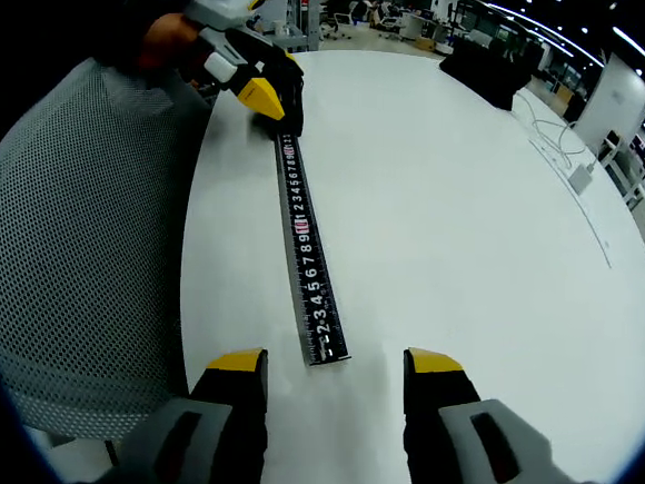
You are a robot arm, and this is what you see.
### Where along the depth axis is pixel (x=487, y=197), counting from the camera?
0.222 metres

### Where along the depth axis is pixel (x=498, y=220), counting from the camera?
0.207 metres

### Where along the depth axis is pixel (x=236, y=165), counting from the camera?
0.239 metres

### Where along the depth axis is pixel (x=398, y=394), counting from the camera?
0.133 metres

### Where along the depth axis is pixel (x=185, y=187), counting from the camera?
0.250 metres

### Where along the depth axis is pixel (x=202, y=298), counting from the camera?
0.166 metres

